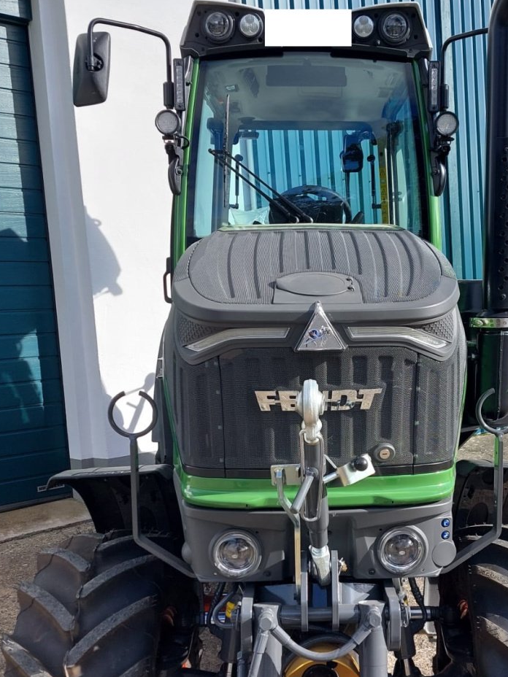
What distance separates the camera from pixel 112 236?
6.05 m

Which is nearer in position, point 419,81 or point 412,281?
point 412,281

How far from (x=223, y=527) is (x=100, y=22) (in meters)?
2.04

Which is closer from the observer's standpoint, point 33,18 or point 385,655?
point 385,655

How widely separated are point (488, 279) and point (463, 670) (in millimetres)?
1363

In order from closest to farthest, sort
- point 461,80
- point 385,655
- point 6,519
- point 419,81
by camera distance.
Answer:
point 385,655, point 419,81, point 6,519, point 461,80

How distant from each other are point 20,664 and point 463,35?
2.78 m

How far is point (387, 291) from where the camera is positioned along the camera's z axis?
6.68 ft

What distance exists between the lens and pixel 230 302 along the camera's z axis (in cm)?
203

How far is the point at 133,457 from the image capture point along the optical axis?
92.1 inches

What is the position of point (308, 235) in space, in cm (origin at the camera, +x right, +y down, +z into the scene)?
(18, -33, 242)

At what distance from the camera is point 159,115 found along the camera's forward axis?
3108mm

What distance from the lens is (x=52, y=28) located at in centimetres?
605

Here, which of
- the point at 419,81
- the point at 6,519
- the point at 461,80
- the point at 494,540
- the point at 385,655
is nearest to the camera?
the point at 385,655

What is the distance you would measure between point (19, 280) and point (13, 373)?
2.40ft

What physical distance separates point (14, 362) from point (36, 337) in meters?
0.27

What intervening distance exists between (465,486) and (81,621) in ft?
4.45

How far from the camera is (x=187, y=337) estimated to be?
2.08 meters

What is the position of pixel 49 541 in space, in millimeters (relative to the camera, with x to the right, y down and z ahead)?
(-1412, 1421, 5305)

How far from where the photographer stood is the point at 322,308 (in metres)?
1.94

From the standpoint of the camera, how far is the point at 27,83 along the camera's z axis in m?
6.23

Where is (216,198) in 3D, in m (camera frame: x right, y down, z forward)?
(-0.15, -0.56, 3.15)

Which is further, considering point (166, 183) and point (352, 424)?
point (166, 183)
